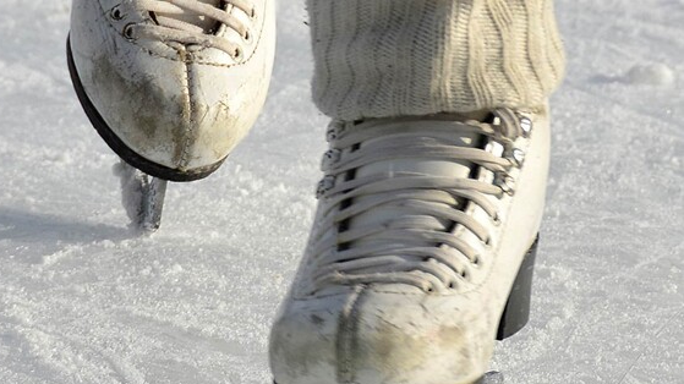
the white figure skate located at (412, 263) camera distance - 33.3 inches.
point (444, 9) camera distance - 34.2 inches.
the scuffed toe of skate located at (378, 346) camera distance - 32.1 inches.
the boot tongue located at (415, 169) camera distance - 34.3 inches.
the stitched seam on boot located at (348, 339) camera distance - 32.2 inches.
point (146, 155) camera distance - 42.2 inches.
